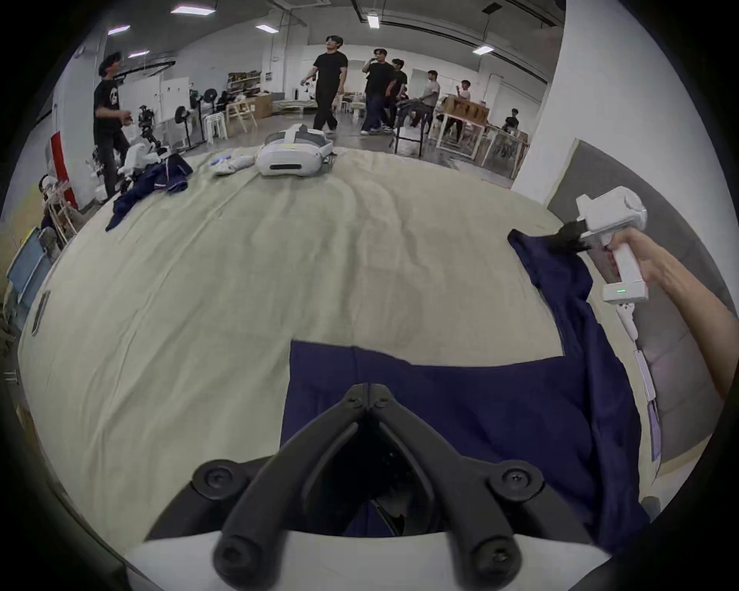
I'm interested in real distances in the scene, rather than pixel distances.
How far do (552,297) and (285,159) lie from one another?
0.603 m

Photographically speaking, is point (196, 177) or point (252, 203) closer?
point (252, 203)

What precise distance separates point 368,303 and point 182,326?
0.221 metres

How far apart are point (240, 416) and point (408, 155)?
3014 mm

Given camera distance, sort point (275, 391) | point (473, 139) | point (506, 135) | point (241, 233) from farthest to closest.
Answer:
point (473, 139) → point (506, 135) → point (241, 233) → point (275, 391)

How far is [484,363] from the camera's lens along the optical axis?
21.9 centimetres

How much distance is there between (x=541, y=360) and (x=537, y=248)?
0.256 metres

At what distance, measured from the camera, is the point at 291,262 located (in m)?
0.269

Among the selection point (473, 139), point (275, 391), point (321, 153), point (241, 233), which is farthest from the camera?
point (473, 139)

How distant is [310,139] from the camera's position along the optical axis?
434 mm

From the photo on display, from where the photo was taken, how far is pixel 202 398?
0.495 ft

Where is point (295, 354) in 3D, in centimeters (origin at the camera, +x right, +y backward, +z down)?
(-7.0, -19.5, 5.5)

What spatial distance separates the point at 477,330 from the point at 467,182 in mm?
593

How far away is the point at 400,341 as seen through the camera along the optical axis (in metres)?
0.224

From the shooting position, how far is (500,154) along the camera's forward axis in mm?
3365

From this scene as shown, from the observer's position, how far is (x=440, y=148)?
3187 mm

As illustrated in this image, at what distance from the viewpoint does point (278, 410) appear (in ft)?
0.533

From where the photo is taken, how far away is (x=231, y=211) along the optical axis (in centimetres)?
33.0

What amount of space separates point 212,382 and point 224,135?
14.661 ft

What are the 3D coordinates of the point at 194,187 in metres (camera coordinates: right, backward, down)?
(-0.445, -0.391, -0.276)

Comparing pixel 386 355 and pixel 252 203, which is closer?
pixel 386 355

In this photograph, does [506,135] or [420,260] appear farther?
[506,135]

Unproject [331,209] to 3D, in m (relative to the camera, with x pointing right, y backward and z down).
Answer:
(-0.068, -0.360, -0.152)
